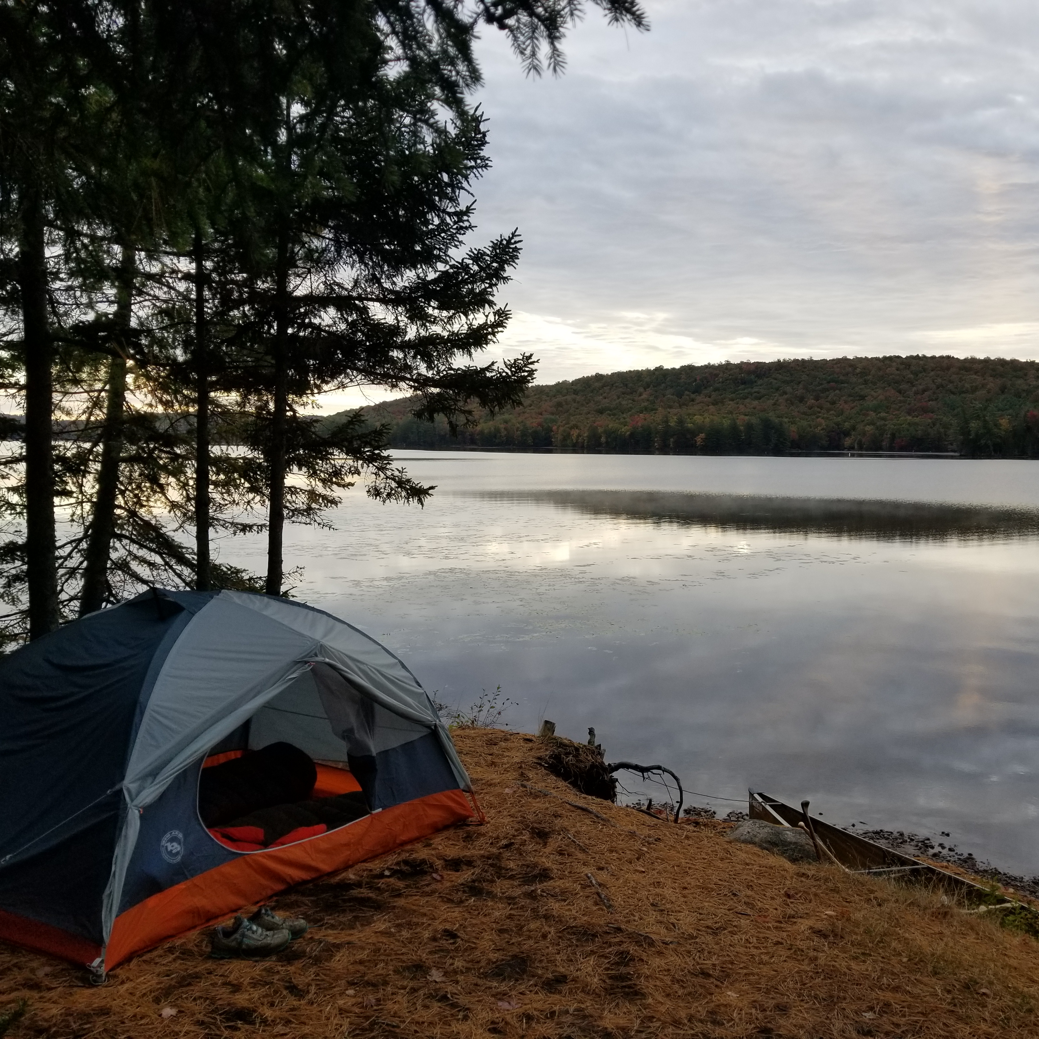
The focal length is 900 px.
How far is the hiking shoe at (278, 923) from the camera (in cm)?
468.0
